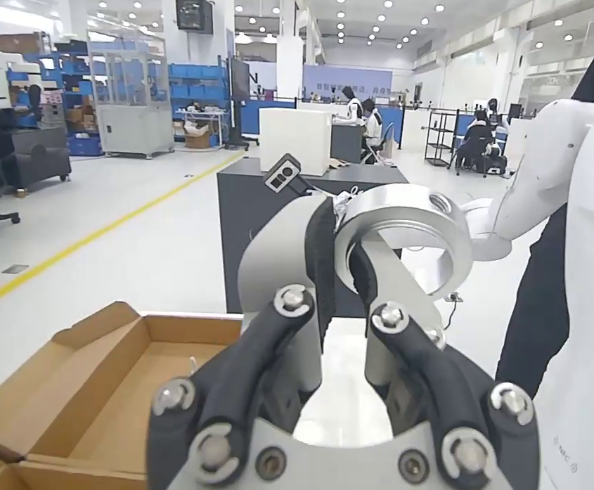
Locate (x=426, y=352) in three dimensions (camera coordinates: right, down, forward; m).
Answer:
(0.031, 0.026, 0.078)

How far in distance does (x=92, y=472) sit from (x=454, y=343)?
5.717 ft

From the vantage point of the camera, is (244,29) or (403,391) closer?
(403,391)

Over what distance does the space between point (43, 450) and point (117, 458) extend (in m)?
0.098

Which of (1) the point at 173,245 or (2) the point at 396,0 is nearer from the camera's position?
(1) the point at 173,245

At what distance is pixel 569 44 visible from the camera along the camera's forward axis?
234.93 inches

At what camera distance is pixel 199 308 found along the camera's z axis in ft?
6.982

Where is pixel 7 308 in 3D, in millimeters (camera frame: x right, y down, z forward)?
(-1647, 359, 2041)

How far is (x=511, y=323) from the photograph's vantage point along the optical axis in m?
1.111

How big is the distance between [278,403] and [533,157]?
0.520 m

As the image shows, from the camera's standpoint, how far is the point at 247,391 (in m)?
0.073

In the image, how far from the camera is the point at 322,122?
1.239 metres

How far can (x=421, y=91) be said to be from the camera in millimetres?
6793

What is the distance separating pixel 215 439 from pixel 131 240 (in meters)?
3.219

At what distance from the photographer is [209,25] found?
534.3 cm

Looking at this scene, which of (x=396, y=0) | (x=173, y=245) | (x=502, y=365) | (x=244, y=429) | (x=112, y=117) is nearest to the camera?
(x=244, y=429)

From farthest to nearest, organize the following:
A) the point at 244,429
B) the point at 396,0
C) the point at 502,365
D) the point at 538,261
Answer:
the point at 396,0 → the point at 502,365 → the point at 538,261 → the point at 244,429

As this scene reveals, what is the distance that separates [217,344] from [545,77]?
8675 millimetres

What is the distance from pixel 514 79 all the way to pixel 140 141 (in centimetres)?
766.5

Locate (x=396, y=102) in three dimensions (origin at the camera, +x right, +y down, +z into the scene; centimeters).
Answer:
(204.4, -296.9, 665.4)

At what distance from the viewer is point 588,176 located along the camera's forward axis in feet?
0.840

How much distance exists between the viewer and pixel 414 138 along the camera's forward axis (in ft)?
21.702

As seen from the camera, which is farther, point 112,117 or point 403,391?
point 112,117
